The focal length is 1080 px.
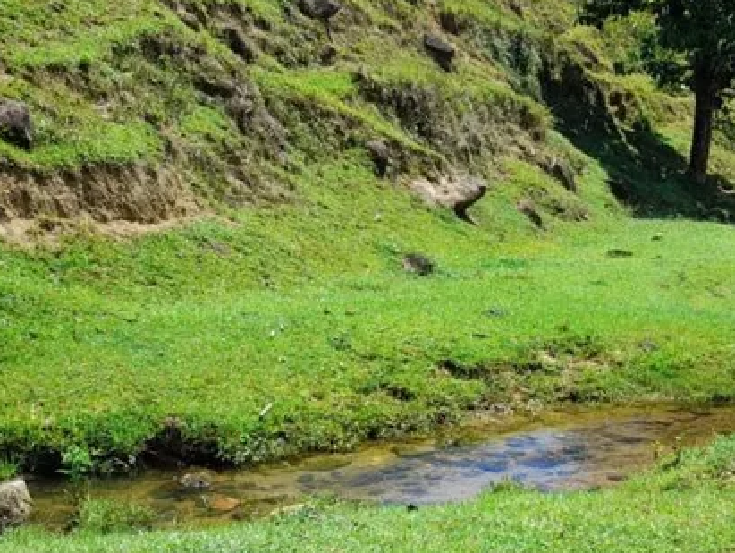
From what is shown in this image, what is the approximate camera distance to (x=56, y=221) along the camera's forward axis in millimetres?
25918

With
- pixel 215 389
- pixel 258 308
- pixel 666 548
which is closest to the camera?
pixel 666 548

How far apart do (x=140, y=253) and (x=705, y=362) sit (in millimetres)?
13573

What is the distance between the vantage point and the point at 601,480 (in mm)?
17963

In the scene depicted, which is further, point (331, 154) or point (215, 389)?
point (331, 154)

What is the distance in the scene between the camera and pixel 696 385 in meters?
23.7

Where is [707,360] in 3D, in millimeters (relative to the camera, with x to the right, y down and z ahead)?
(8012, 1959, 24829)

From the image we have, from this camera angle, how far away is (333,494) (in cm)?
1742

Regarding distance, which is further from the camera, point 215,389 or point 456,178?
point 456,178

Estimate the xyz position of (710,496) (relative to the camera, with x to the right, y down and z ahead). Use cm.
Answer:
(463, 294, 1397)

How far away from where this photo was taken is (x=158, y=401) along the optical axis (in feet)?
65.3

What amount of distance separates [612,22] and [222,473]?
56241 millimetres

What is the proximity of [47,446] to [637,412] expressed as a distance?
1185cm

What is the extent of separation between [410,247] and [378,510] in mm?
18939

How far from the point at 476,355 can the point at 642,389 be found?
3.83 m

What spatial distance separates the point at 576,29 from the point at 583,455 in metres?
48.9

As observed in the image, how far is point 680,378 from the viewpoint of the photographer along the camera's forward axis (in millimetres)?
24047

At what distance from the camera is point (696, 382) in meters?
23.9

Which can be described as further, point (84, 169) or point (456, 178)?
point (456, 178)

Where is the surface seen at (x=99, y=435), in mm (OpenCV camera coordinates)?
(-4554, 2771, 18914)

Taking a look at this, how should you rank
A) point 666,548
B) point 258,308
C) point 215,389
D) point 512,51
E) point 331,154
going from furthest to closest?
point 512,51, point 331,154, point 258,308, point 215,389, point 666,548

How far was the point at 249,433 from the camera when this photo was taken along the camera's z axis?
19.6m

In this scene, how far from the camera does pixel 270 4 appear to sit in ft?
132
